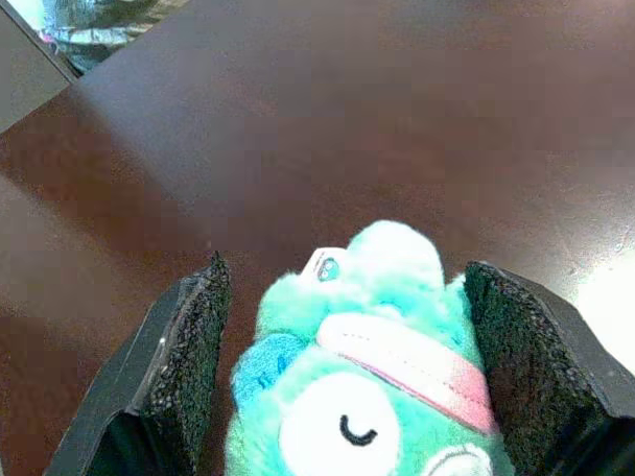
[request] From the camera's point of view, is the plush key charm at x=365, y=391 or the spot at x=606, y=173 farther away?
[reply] the spot at x=606, y=173
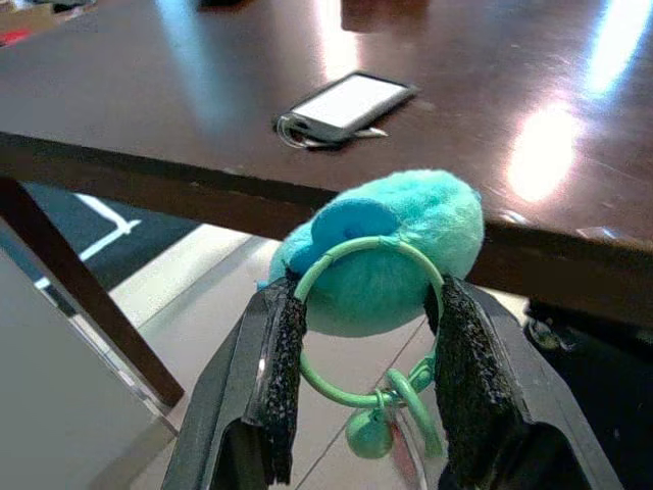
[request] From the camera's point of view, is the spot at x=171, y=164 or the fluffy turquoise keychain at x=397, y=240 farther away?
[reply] the spot at x=171, y=164
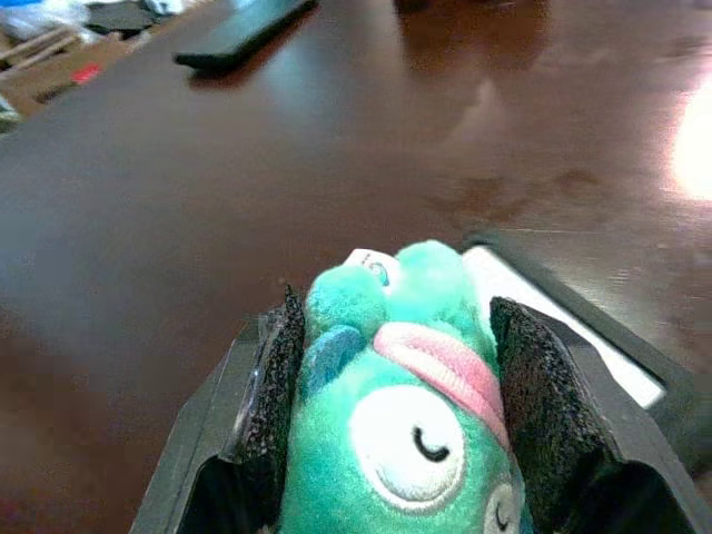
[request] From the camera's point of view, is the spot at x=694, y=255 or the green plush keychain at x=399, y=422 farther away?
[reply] the spot at x=694, y=255
